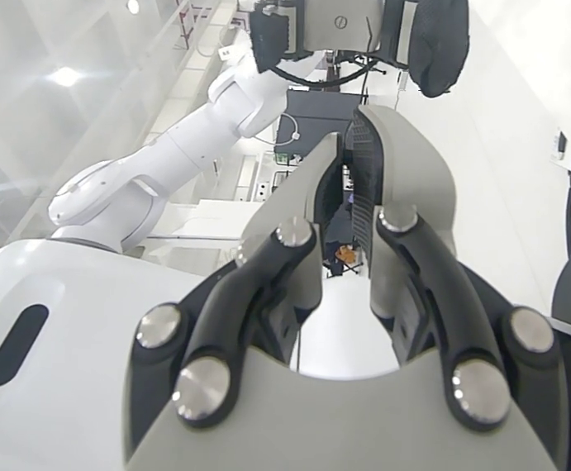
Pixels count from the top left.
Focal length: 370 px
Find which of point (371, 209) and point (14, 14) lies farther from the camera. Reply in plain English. point (14, 14)
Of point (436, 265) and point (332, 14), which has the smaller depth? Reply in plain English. Point (436, 265) is closest.
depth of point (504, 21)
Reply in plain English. Somewhere near 15.9 inches.
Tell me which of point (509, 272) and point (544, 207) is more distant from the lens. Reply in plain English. Probably point (509, 272).
